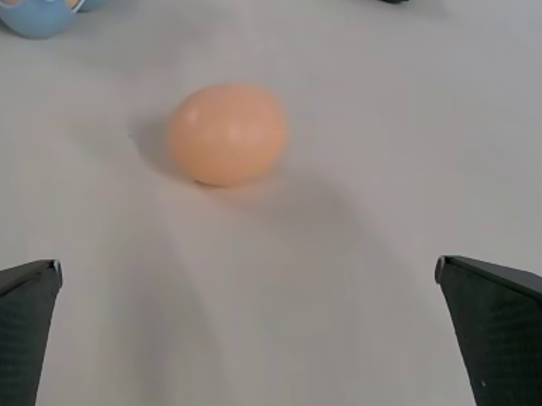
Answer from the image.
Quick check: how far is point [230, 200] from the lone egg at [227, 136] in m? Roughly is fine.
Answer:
0.03 metres
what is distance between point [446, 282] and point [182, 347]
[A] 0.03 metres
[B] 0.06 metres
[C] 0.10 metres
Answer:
[C]
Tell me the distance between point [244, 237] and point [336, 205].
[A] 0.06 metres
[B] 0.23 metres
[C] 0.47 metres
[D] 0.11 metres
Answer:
[A]
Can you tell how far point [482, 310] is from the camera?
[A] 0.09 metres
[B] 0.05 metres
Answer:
[A]
